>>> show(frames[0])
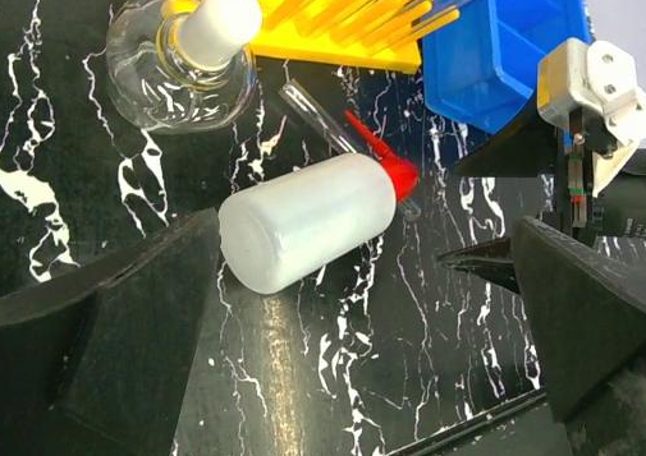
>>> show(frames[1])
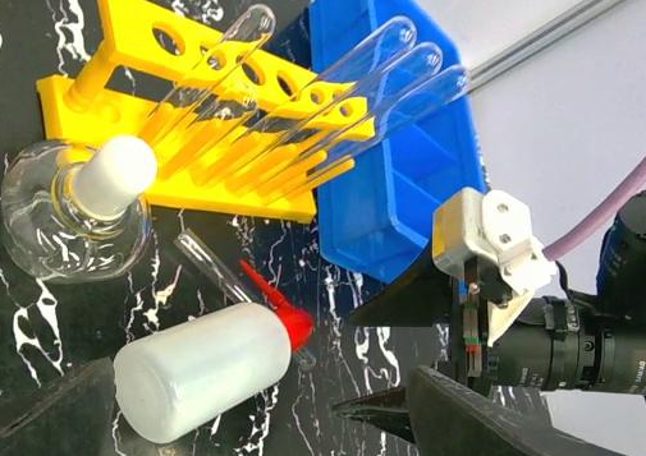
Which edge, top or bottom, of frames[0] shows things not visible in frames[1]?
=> Bottom
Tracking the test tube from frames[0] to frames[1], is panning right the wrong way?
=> Yes
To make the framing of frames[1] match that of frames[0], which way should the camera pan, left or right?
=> Left
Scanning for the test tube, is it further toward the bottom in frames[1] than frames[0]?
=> Yes
